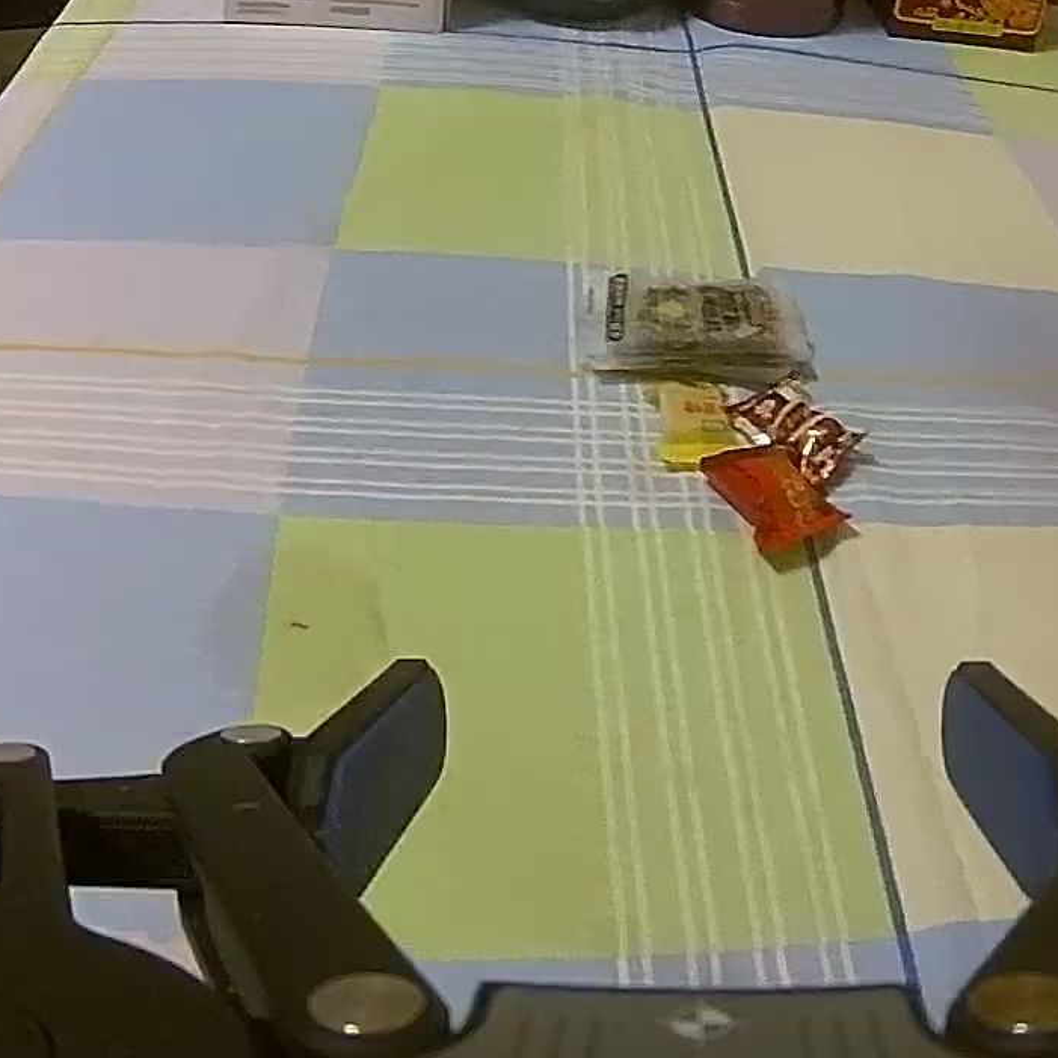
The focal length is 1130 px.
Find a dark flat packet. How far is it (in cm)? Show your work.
Pixel: (707, 325)
Edge pixels: (580, 321), (805, 335)
Apparent size = √((805 - 580)² + (335 - 321)²) = 225 px
Physical size ≈ 8.9 cm
Depth = focal length × physical size / apparent size = 1130 × 8.9 / 225 = 44.7 cm
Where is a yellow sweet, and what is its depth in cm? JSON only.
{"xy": [695, 427], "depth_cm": 40.1}
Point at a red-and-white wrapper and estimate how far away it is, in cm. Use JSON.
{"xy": [805, 435], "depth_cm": 40.0}
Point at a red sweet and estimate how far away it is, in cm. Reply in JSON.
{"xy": [778, 503], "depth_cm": 37.5}
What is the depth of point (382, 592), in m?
0.34
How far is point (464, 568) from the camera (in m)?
0.35
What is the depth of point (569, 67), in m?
0.61
